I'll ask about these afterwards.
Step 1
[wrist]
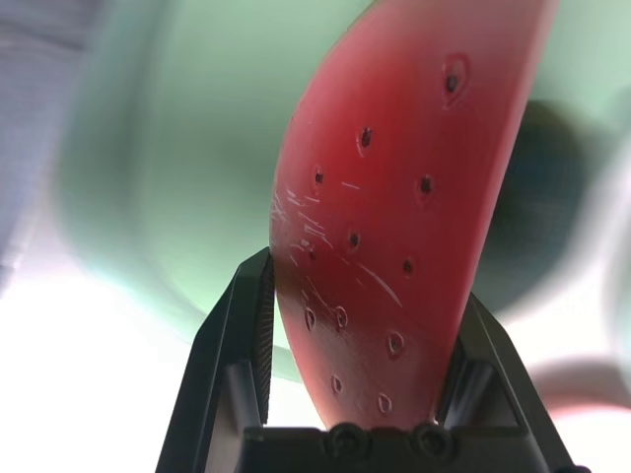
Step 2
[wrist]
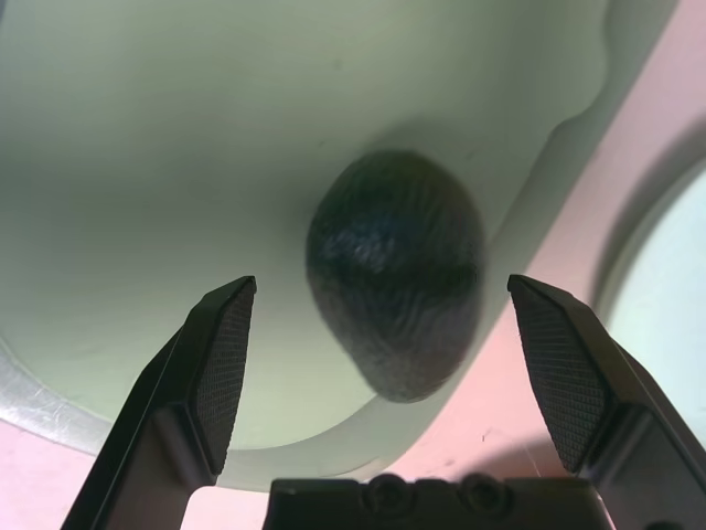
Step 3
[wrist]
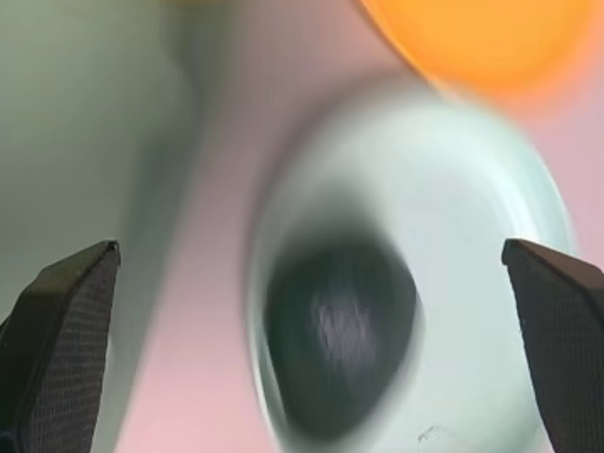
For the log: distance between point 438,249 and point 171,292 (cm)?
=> 12.6 centimetres
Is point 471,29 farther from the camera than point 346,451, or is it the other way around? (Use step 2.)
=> point 346,451
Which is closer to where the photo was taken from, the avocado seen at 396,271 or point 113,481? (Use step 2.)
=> point 113,481
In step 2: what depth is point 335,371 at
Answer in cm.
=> 17.1 centimetres
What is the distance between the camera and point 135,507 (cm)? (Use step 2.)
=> 6.7 centimetres
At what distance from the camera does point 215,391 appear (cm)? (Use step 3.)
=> 24.8 centimetres
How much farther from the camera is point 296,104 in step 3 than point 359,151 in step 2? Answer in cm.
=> 11.6 centimetres
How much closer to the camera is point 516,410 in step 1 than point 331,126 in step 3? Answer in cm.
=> 20.2 centimetres
